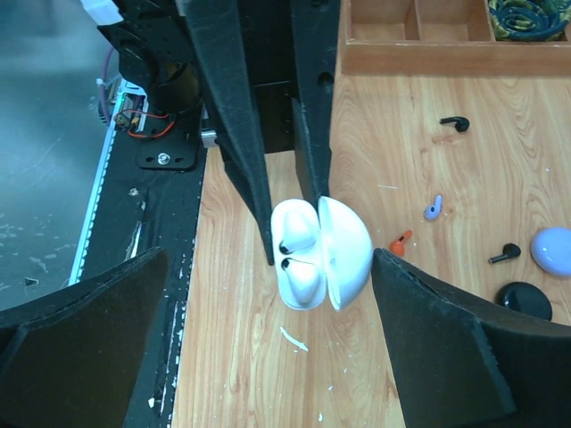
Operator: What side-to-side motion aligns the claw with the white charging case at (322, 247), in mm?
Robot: 23 right
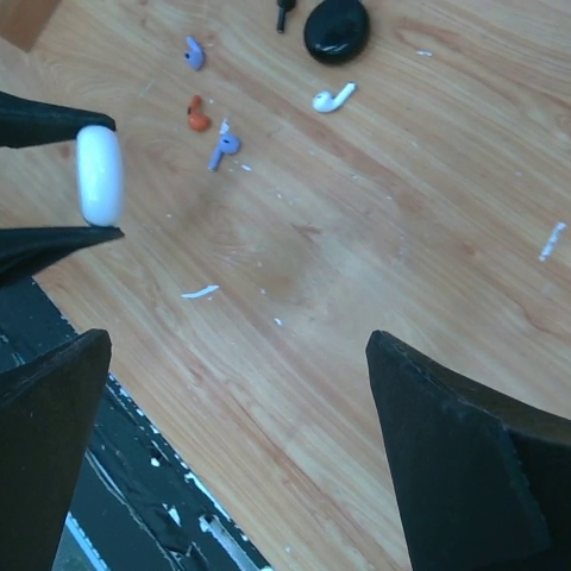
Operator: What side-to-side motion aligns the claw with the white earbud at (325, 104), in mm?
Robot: 57 right
